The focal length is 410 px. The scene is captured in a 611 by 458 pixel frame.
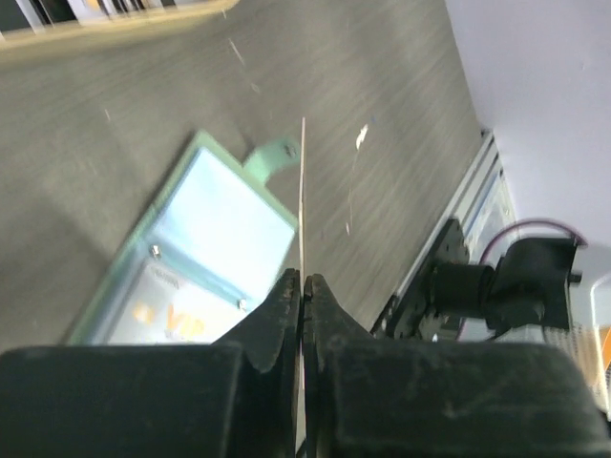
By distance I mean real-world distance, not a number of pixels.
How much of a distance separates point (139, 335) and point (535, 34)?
58.0 centimetres

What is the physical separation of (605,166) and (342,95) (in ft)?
1.495

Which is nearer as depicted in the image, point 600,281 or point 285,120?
point 285,120

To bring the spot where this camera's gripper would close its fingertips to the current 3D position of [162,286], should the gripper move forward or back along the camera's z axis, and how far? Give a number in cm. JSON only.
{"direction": "forward", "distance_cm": 7.3}

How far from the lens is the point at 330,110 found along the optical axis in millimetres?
355

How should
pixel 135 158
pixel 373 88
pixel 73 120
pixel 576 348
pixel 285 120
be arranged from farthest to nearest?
1. pixel 576 348
2. pixel 373 88
3. pixel 285 120
4. pixel 135 158
5. pixel 73 120

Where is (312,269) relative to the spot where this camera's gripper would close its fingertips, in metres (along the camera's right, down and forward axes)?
(0.008, 0.014, 0.183)

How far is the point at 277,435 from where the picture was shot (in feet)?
0.197

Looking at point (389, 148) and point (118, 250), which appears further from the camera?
point (389, 148)

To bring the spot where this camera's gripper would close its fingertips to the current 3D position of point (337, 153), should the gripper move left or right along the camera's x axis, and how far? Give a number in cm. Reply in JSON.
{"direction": "right", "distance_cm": 3.0}

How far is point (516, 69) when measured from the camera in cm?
56.3

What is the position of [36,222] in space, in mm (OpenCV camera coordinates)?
(-126, -3, 192)

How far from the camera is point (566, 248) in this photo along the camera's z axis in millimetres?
383

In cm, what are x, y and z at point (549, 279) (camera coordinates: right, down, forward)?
(21.7, 4.5, 36.3)

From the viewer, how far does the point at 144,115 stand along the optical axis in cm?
23.2

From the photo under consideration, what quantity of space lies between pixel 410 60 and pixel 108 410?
49.1cm

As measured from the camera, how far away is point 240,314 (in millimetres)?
261

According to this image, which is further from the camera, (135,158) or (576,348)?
(576,348)

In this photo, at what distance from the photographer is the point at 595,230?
65.4cm

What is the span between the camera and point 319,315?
99mm

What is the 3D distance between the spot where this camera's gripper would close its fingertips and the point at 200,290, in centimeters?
11.0

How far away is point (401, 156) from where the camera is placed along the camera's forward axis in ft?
1.443

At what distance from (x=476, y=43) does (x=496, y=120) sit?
0.399 feet

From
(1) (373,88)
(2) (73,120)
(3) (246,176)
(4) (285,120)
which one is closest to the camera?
(2) (73,120)

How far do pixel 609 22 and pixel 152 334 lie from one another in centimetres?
59.4

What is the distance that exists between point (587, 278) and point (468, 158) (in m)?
0.266

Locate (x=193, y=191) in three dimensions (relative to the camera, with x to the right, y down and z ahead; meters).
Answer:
(-0.066, -0.022, 0.242)
